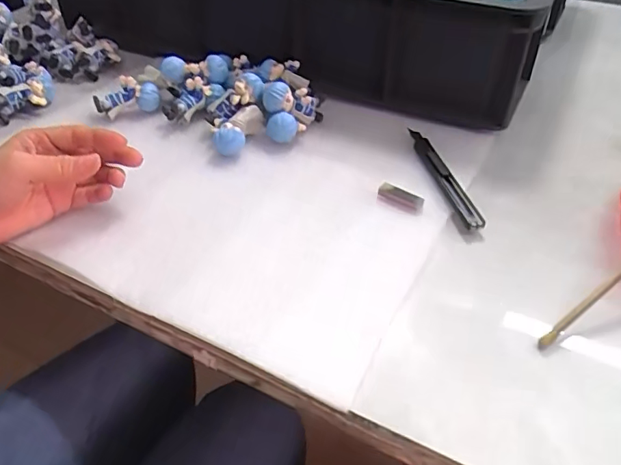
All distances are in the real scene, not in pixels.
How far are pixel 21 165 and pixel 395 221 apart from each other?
0.272 m

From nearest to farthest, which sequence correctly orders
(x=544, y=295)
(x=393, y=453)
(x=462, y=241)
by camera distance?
(x=393, y=453), (x=544, y=295), (x=462, y=241)

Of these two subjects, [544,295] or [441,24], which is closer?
[544,295]

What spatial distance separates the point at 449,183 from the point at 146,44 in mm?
429

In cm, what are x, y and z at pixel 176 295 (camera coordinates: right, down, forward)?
(-9.0, 4.2, 34.5)

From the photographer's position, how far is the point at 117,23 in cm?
64.5

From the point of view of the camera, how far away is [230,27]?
1.871ft

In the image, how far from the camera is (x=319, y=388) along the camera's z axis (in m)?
0.285

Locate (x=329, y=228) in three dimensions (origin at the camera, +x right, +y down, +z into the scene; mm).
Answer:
(16, -4, 409)

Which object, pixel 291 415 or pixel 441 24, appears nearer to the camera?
pixel 441 24

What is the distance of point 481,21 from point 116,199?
0.331 m

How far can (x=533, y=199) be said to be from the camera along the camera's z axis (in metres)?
0.423

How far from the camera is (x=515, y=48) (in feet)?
1.468

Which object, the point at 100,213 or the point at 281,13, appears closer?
the point at 100,213

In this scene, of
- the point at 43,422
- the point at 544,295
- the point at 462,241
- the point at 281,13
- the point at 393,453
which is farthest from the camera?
the point at 281,13

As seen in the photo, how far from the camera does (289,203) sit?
0.434 m

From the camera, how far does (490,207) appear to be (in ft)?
1.394

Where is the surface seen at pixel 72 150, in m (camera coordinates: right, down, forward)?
(-0.181, -0.062, 0.391)

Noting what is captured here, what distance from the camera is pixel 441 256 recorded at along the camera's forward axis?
0.374m

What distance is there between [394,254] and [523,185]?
0.489 feet

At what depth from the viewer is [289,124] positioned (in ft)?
1.564

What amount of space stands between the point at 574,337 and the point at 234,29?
1.495 feet

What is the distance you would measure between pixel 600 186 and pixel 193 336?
0.353 m
